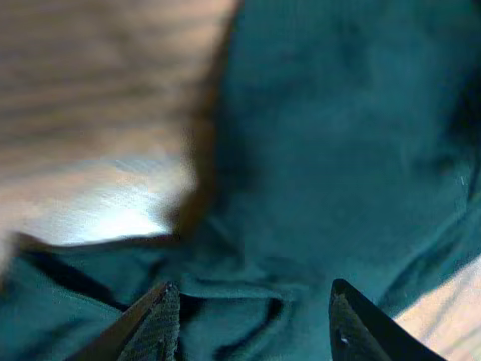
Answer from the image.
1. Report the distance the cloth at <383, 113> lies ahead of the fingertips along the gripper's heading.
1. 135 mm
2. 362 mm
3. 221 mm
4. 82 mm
1
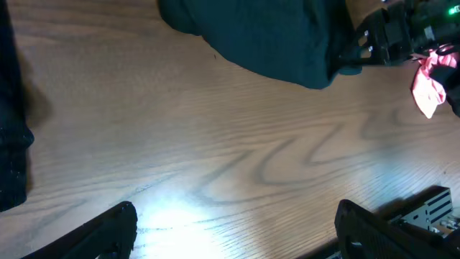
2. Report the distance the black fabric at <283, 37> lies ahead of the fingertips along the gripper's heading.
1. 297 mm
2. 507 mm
1
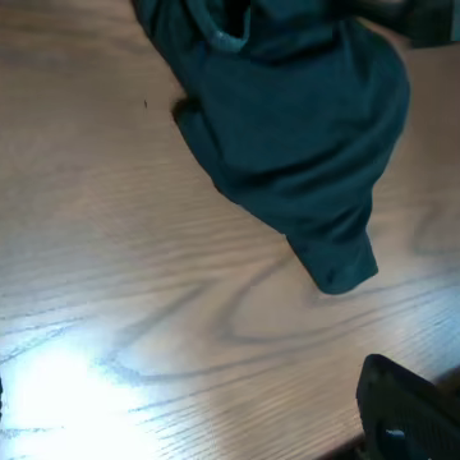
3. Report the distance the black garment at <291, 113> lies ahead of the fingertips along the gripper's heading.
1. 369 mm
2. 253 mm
2
